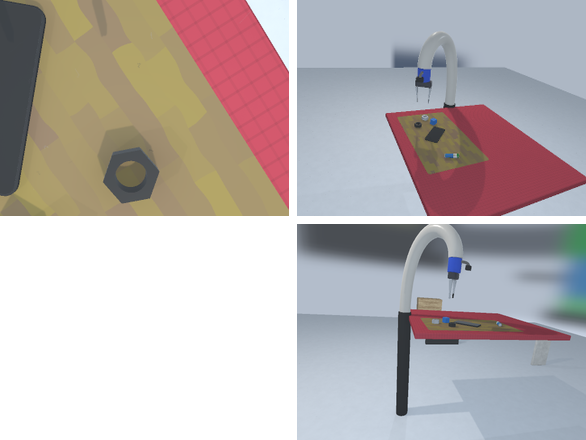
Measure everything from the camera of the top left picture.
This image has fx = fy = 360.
dist point (157, 149) to the nut at pixel (138, 189)? Roughly is fine. Write numbers in words. Four centimetres.
dist point (80, 20) to point (200, 38)? Roughly is fine. Write numbers in words. Ten centimetres.
Using depth, how far is point (52, 155) from point (104, 201)? Roughly is fine. Write numbers in words. Six centimetres.
